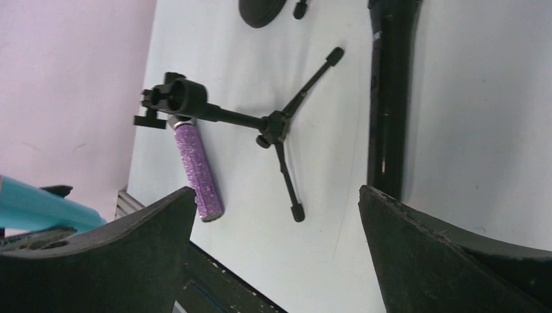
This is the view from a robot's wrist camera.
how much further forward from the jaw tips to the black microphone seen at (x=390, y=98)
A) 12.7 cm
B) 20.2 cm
A
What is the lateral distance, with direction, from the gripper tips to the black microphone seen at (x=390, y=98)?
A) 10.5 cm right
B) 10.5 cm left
A
